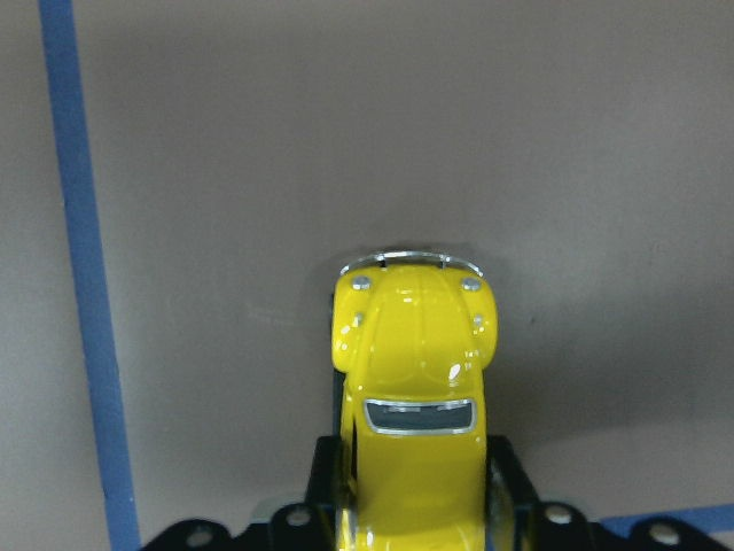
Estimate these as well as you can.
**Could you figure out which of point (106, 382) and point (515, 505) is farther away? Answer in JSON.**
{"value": "point (106, 382)"}

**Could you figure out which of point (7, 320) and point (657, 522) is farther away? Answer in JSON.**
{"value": "point (7, 320)"}

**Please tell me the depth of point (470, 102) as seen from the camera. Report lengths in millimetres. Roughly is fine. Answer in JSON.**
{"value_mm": 165}

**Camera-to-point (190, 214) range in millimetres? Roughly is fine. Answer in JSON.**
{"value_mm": 164}

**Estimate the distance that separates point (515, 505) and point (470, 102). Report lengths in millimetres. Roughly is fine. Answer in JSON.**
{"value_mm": 115}

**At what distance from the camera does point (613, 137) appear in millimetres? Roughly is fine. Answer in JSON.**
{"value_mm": 167}

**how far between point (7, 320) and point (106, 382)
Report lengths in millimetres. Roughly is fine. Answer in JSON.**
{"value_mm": 36}

